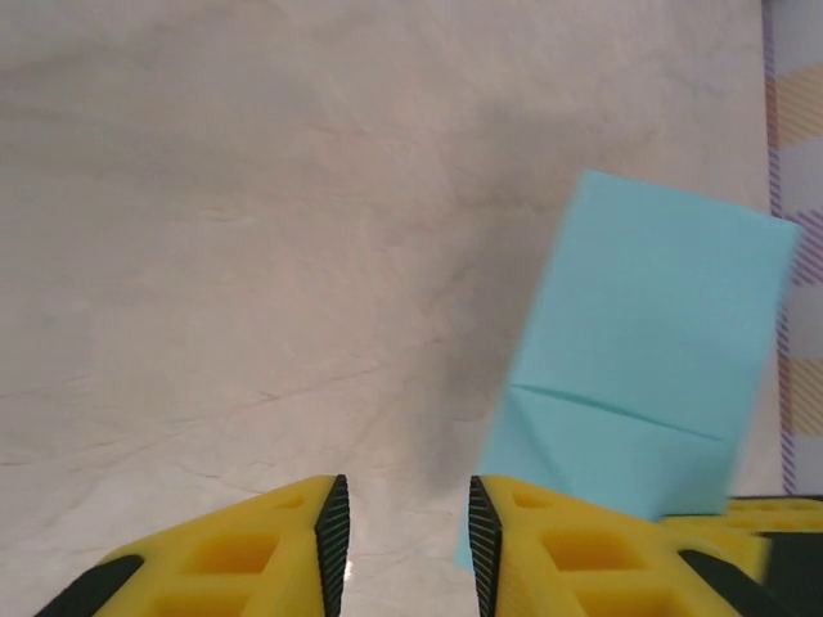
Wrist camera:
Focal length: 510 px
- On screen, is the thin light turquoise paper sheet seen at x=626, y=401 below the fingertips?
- No.
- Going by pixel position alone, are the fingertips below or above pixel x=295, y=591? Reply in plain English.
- The fingertips appear above pixel x=295, y=591 in the image.
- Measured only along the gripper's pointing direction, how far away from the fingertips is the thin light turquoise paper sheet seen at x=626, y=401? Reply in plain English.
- 4.0in more.
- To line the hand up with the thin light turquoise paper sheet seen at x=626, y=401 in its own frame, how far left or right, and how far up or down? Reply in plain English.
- Move the gripper 3.6in to the right and 2.1in down.
